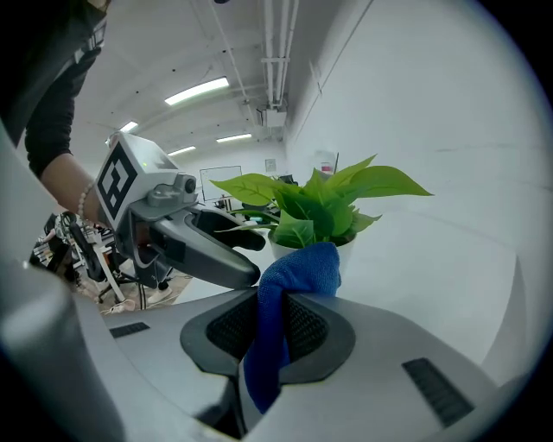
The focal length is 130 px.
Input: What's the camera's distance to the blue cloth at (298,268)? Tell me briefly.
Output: The depth is 0.09 m.
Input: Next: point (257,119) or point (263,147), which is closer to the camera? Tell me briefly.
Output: It's point (257,119).
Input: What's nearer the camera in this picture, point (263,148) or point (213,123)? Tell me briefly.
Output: That's point (213,123).
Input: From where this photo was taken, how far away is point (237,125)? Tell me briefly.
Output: Its depth is about 3.88 m.
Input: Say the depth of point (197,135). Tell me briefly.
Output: Looks like 3.88 m.
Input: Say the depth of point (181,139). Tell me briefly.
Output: I'd estimate 3.84 m.
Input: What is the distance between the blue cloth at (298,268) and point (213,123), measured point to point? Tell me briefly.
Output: It's about 5.14 m.
